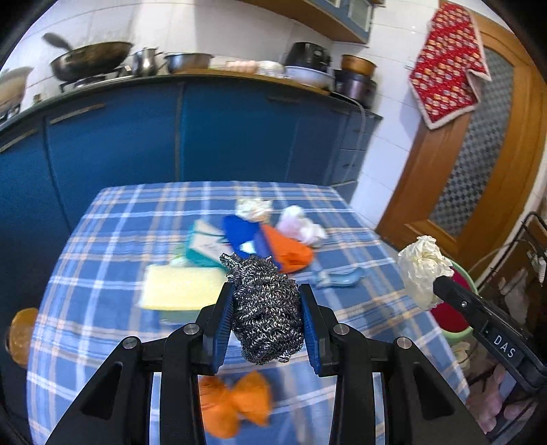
Input: What is the distance between the camera and the yellow sponge located at (181, 288)? In centimetres, please. Use a full sentence.
Output: By my estimate, the yellow sponge located at (181, 288) is 18.0 centimetres from the camera.
Input: What is the distance between the camera and the blue packet located at (243, 236)? In centimetres, please. Use a full sentence.
Output: By my estimate, the blue packet located at (243, 236) is 22.9 centimetres from the camera.
Input: What is the distance between the camera and the orange bag located at (287, 250)? In centimetres, please. Use a full sentence.
Output: By my estimate, the orange bag located at (287, 250) is 26.3 centimetres from the camera.
Input: What is the distance between the camera and the orange scrap located at (236, 407)? In centimetres, please. Use a full sentence.
Output: By my estimate, the orange scrap located at (236, 407) is 12.8 centimetres from the camera.
Input: What is the distance between the camera and the teal box located at (205, 246)? In centimetres, please. Use a full sentence.
Output: By my estimate, the teal box located at (205, 246) is 21.5 centimetres from the camera.
Input: What is the distance between the camera and the spot at pixel (227, 56)? In centimetres, please. Use a full sentence.
Output: By my estimate, the spot at pixel (227, 56) is 81.1 centimetres from the camera.
Input: nearer the camera? the steel wool scourer located at (267, 308) or the checked table located at (103, 240)
Use a full sentence.
Output: Of the steel wool scourer located at (267, 308) and the checked table located at (103, 240), the camera is closer to the steel wool scourer.
Input: Is the spot at pixel (103, 255) further back in the scene than the spot at pixel (204, 363)? Write 1 for yes and 0 for no.
Output: 1
